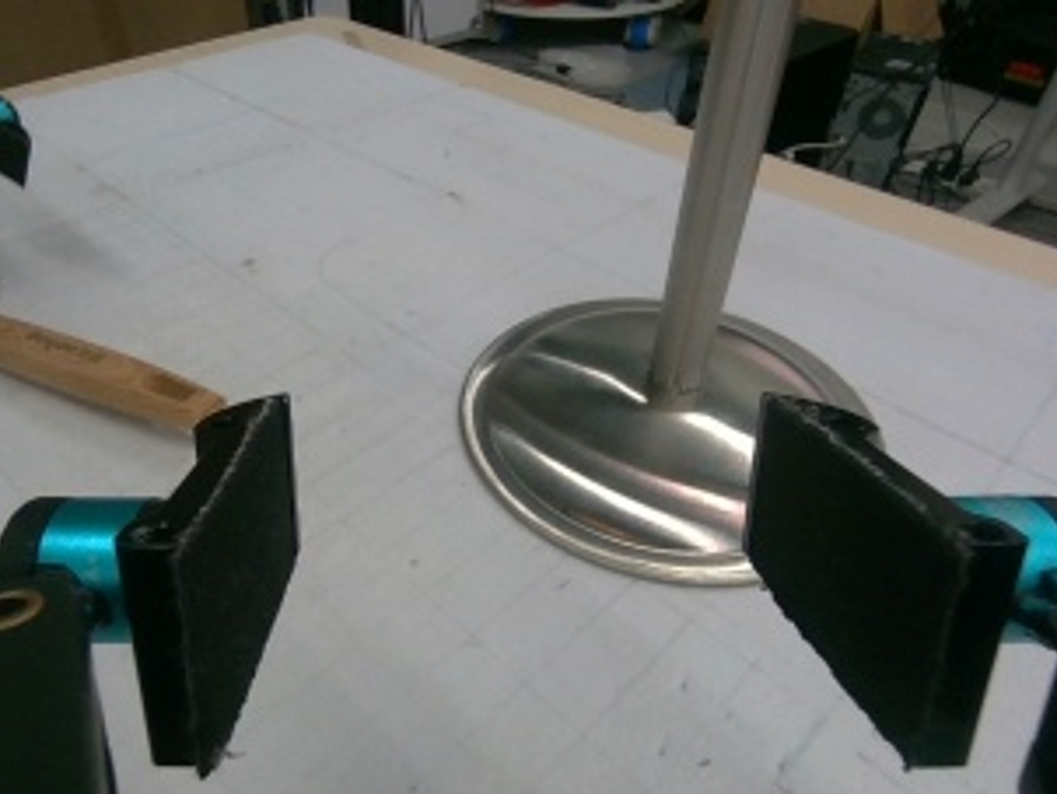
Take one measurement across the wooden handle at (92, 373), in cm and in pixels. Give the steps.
True size ≈ 2.0 cm
Edge pixels: (84, 399), (101, 346)
Apparent size = √((101 - 84)² + (399 - 346)²) = 56 px
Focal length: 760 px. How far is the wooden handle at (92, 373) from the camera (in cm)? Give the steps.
Depth = focal length × true size / apparent size = 760 × 2.0 / 56 = 27.1 cm
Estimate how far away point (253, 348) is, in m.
0.311
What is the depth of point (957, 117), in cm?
219.2
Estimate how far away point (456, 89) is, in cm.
54.0
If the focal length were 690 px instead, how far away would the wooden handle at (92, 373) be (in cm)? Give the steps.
Depth = focal length × true size / apparent size = 690 × 2.0 / 56 = 24.6 cm
